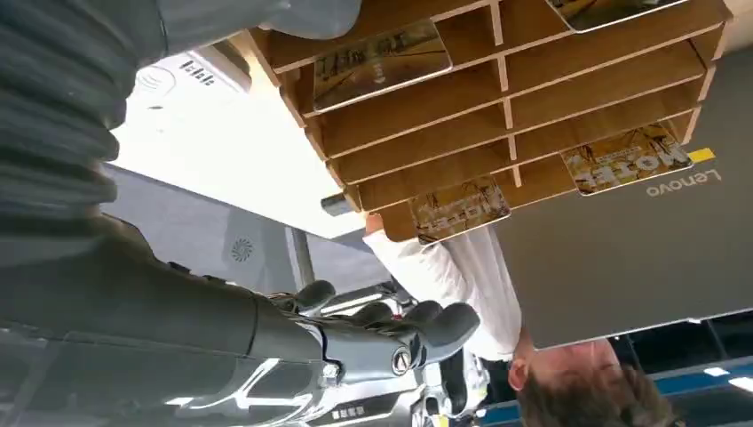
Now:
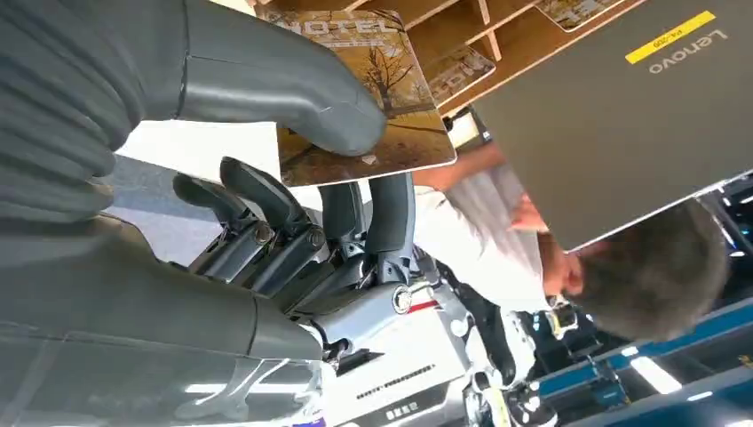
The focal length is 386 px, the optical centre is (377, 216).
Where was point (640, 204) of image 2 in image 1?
[616, 321]
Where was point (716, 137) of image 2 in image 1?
[694, 274]
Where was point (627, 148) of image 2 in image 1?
[614, 262]
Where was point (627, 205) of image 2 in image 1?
[604, 319]
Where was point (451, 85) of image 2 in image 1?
[468, 217]
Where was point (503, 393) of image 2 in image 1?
[449, 420]
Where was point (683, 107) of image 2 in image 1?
[671, 236]
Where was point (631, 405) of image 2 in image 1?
out of view
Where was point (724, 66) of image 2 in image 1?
[713, 207]
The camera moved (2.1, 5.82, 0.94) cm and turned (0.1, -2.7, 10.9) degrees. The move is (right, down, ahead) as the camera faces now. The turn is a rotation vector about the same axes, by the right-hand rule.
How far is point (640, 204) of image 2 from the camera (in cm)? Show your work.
In image 1: (616, 321)
Lens distortion: small
With the camera's turn undone = (616, 321) rotated by (-0.1, 2.7, -10.9) degrees = (658, 275)
Shift in y = 275 - 204 = 71 px
Pixels from centre = 275 - 216 = 59 px
Depth = (focal length × move down - pixels from centre × move ahead) / shift = (386 × 5.82 - 59 × 0.94) / 71 = (2246.52 - 55.46) / 71 = 2191.06 / 71 = 30.9 cm
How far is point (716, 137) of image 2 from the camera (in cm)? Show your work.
In image 1: (694, 274)
Lens distortion: small
With the camera's turn undone = (694, 274) rotated by (-0.1, 2.7, -10.9) degrees = (731, 212)
Shift in y = 212 - 137 = 75 px
Pixels from centre = 212 - 216 = -4 px
Depth = (focal length × move down - pixels from centre × move ahead) / shift = (386 × 5.82 - (-4) × 0.94) / 75 = (2246.52 - (-3.76)) / 75 = 2250.28 / 75 = 30.0 cm
